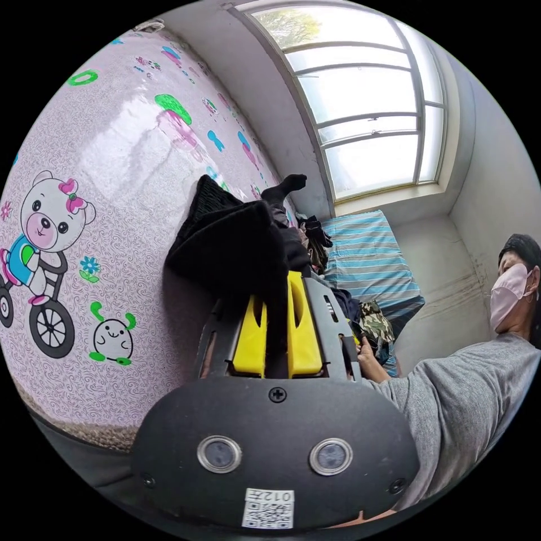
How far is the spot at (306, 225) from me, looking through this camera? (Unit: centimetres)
approx. 186.2 centimetres
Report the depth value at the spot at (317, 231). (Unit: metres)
approx. 1.740 metres
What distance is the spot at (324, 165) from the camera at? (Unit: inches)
approx. 57.2 inches
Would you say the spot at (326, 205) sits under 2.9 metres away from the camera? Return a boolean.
true
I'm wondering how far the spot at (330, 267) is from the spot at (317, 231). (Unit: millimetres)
approx. 614 millimetres
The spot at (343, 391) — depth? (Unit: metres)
approx. 0.046 metres
